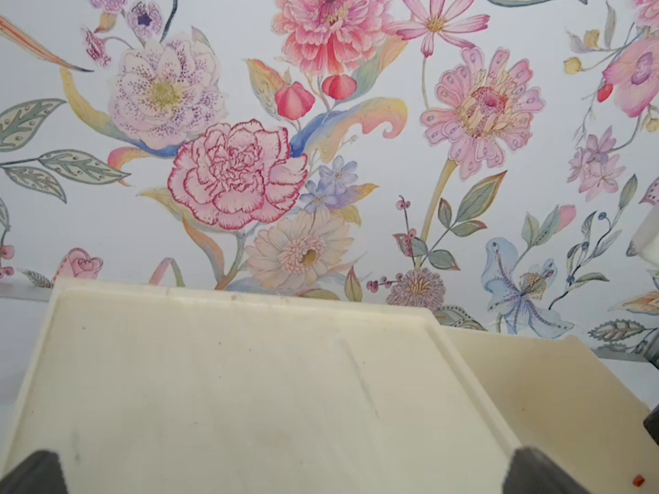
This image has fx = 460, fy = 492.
I want to know how far the spot at pixel 335,371 is from the camera. No need to be exact.

0.22 meters

I'm wondering how far the spot at pixel 399,403 is from the spot at pixel 82,413. No need to be exact.

0.13 meters

What is the distance between the camera and the spot at pixel 399,403? No need to be exact.

0.21 meters

What's the distance from my viewpoint to the spot at pixel 203,151? No need to be exact.

0.49 meters

Give me the range from the camera to the spot at pixel 82,413. No need to be exact.

0.16 meters

